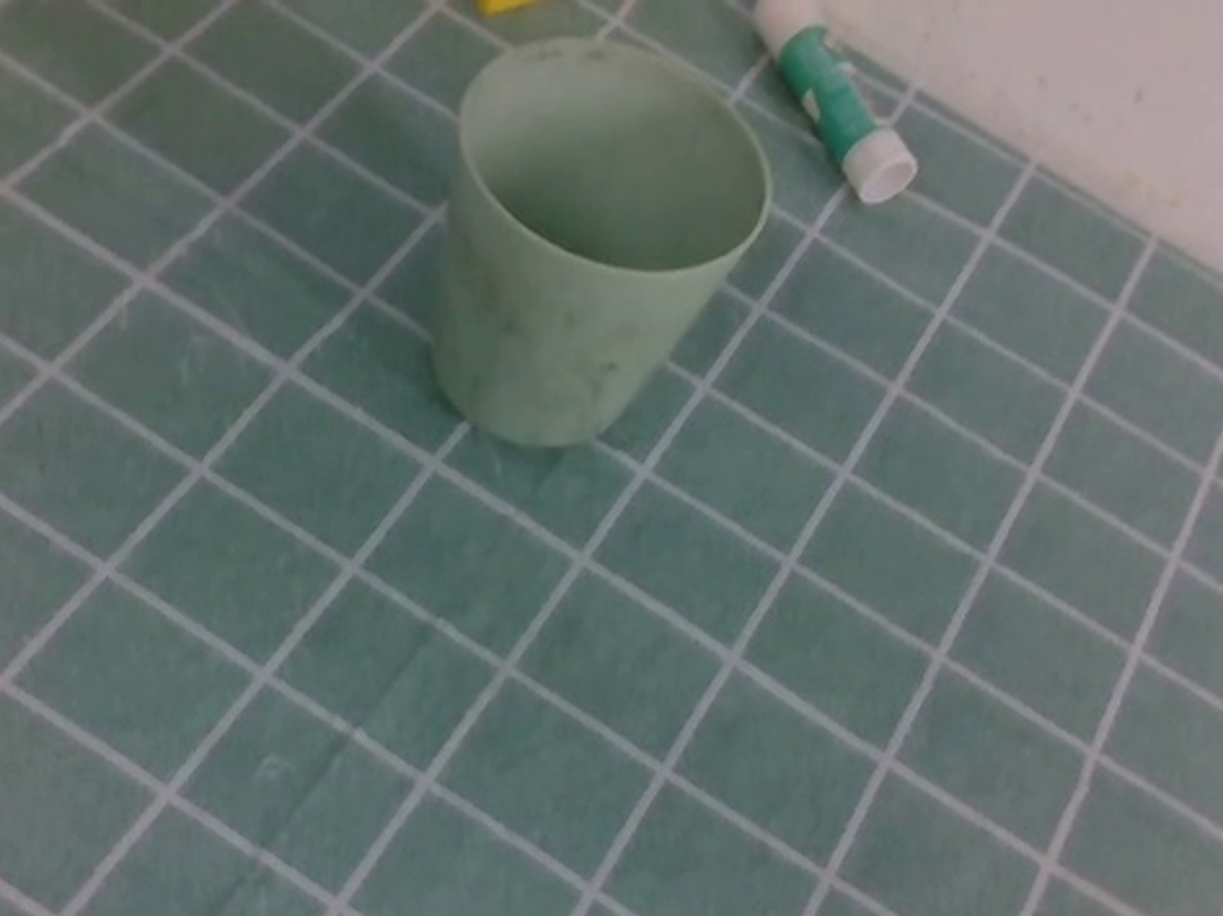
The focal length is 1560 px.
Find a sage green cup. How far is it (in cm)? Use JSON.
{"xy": [606, 234], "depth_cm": 44.2}
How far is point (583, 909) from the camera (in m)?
0.382
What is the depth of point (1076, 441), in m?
0.502
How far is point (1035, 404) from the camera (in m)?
0.505
